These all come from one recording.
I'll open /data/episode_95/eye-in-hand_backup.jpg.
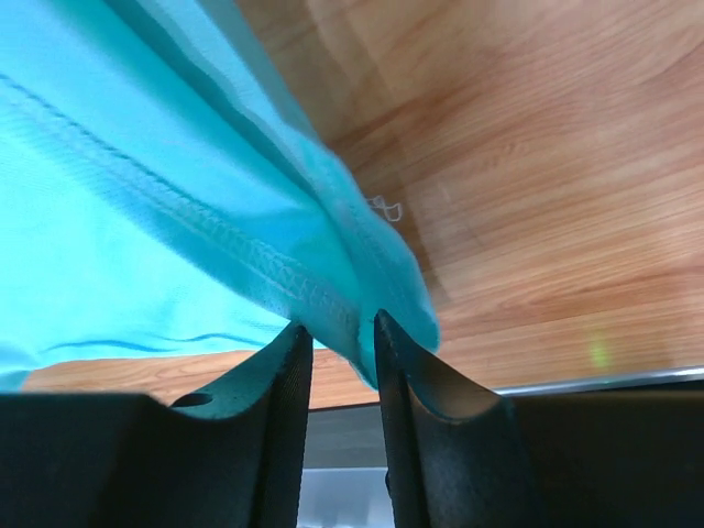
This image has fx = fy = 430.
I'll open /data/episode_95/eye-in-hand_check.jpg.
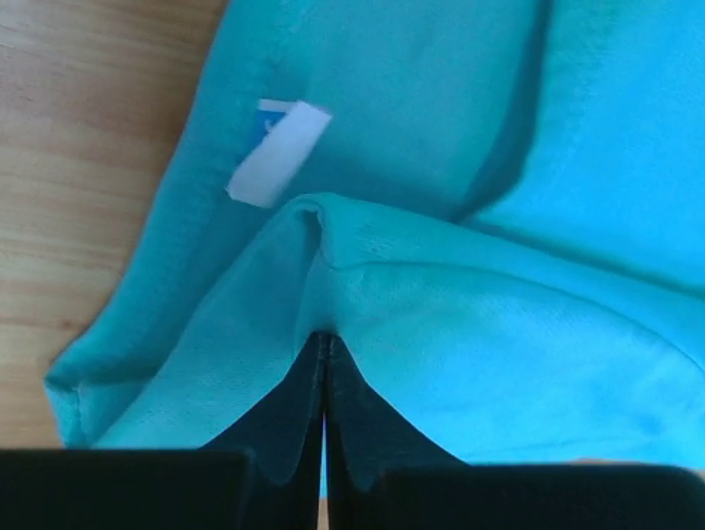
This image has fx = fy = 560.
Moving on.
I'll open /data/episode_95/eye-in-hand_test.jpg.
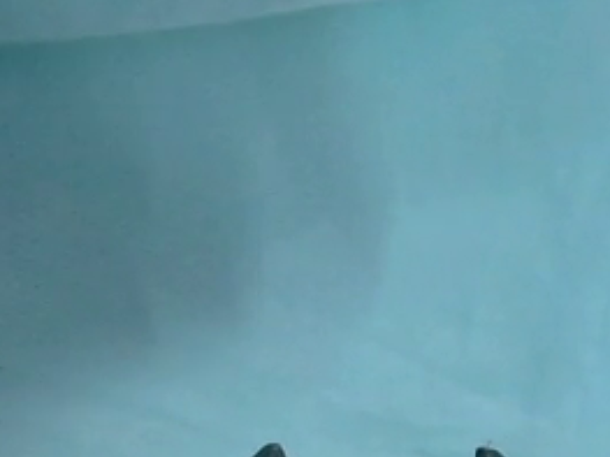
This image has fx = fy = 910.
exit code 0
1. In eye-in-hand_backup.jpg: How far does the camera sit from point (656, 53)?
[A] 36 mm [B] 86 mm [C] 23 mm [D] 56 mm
[B] 86 mm
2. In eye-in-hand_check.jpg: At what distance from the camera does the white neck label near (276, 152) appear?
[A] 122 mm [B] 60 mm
[A] 122 mm
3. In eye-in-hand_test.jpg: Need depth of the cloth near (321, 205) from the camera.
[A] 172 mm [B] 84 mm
[A] 172 mm
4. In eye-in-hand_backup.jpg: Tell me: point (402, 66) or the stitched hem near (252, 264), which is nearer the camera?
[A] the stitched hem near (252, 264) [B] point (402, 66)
[B] point (402, 66)
